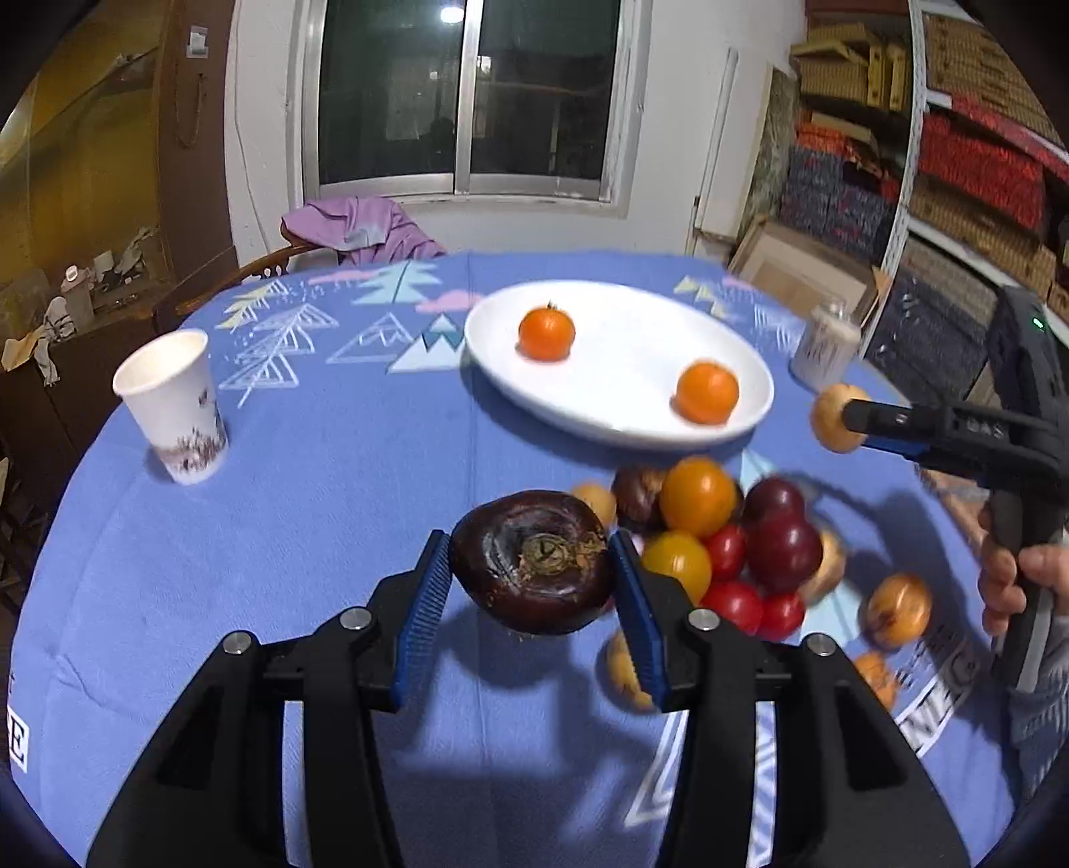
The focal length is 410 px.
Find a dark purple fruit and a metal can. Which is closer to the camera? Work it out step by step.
Dark purple fruit: pixel (528, 555), depth ≈ 10.4 cm
Metal can: pixel (829, 344), depth ≈ 32.7 cm
Compare the depths: 10.4 < 32.7
Closer: dark purple fruit
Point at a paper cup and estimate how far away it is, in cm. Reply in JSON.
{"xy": [194, 453], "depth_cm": 20.0}
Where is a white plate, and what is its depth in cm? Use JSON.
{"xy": [610, 393], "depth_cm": 30.7}
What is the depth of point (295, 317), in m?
0.388
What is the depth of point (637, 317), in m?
0.404
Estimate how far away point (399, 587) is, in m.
0.087
